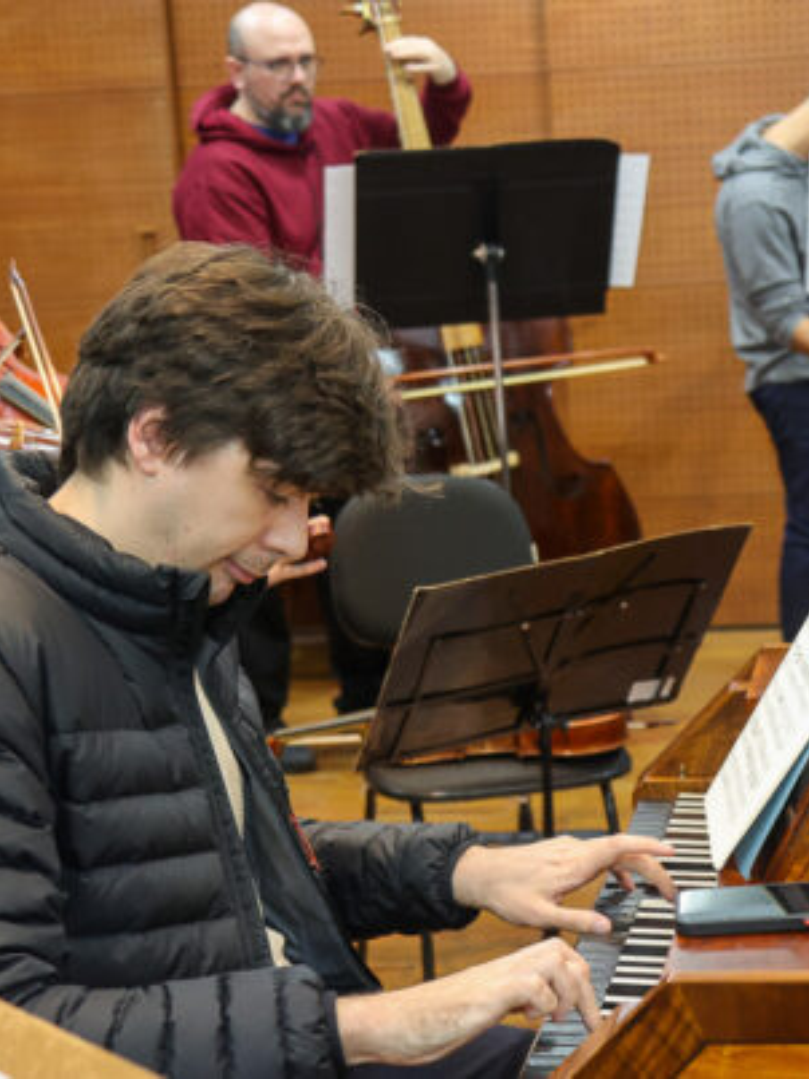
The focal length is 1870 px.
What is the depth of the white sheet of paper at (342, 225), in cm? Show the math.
Edges: (338, 164), (340, 303)
Actual size ≈ 29.6 cm
Apparent size = √((340 − 338)² + (303 − 164)²) = 139 px
Distance = focal length × actual size / apparent size = 1870 × 29.6 / 139 = 398.2 cm
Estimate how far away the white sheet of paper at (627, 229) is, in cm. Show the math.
Edges: (635, 152), (622, 289)
Actual size ≈ 32.7 cm
Apparent size = √((635 − 622)² + (289 − 152)²) = 138 px
Distance = focal length × actual size / apparent size = 1870 × 32.7 / 138 = 443.1 cm
